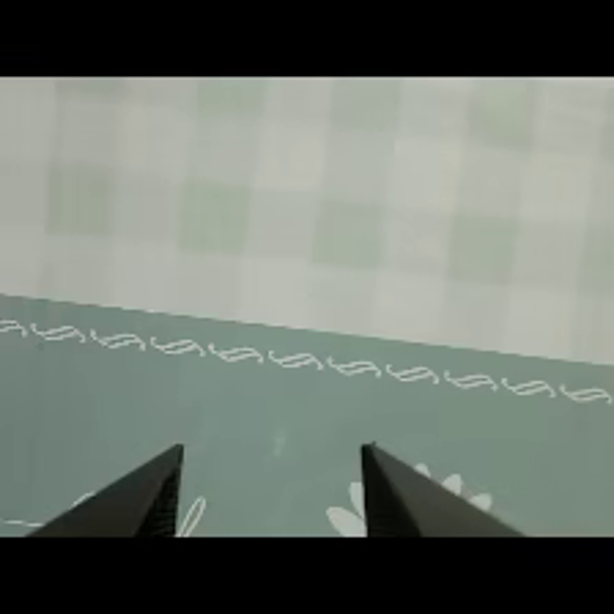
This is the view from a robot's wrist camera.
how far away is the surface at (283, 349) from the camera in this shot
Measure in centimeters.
Estimated at 37.6 cm.
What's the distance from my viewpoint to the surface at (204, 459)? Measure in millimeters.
Maybe 377 mm.
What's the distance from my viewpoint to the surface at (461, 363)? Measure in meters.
0.378 m, roughly.
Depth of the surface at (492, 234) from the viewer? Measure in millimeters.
About 375 mm from the camera.
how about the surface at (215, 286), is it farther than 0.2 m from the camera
yep
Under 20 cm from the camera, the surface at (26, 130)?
nope
